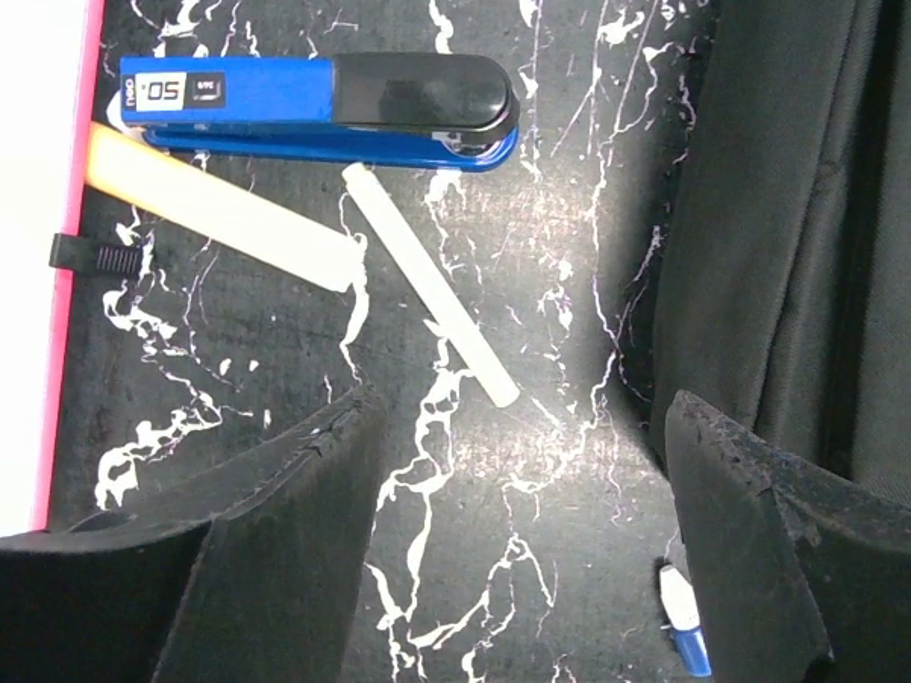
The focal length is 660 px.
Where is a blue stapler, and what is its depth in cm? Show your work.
Pixel: (387, 108)
Opposite edges: (122, 99), (517, 114)
Apparent size = √((517 - 122)² + (114 - 99)²) = 395 px
True size ≈ 14.4 cm
Depth = focal length · true size / apparent size = 660 · 14.4 / 395 = 24.1 cm
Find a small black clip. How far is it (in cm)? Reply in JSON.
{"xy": [79, 255], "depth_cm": 24.1}
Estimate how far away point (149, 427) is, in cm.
27.9
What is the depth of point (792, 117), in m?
0.21
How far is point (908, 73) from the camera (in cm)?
21.9
